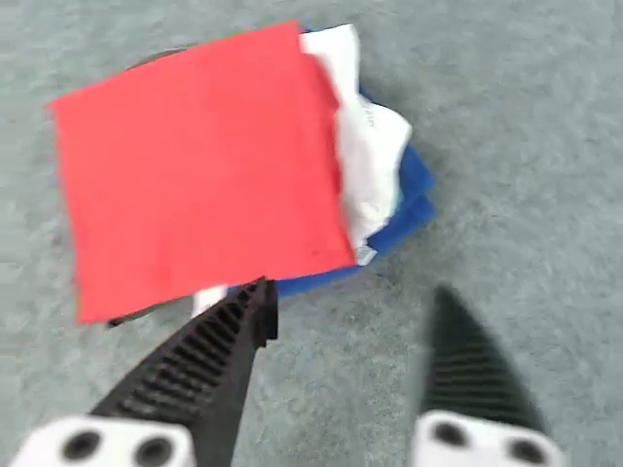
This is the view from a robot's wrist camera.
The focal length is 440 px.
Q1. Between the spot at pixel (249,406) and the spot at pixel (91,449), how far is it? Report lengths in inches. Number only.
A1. 10.0

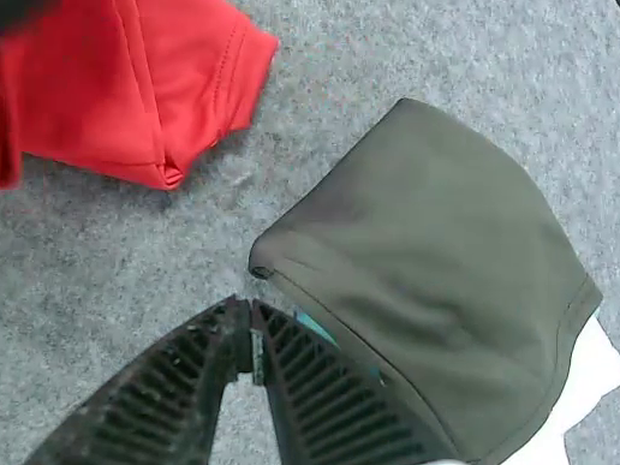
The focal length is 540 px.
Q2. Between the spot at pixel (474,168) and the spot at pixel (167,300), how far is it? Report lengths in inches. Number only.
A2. 7.0

